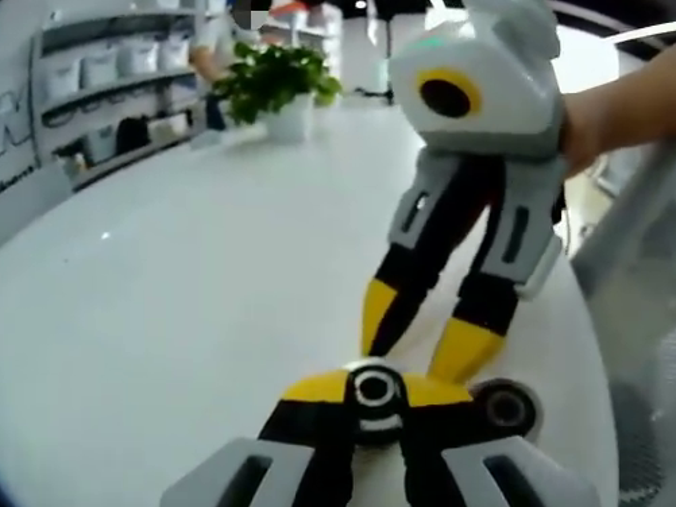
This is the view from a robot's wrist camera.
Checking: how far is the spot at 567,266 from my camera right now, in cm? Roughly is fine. About 20 cm from the camera.
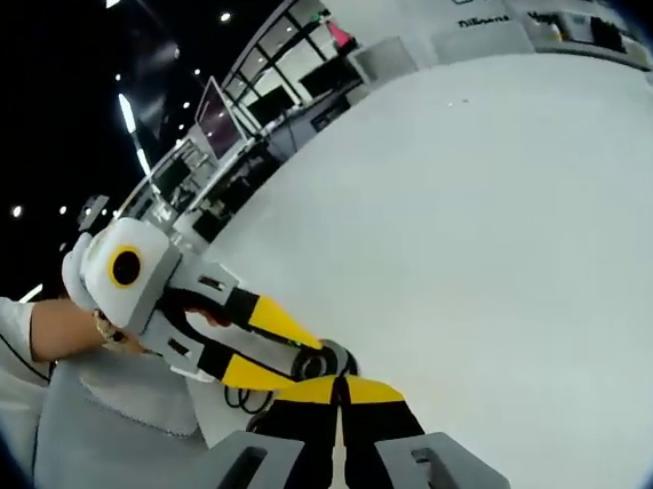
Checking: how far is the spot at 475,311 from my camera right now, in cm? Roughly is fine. About 12 cm from the camera.
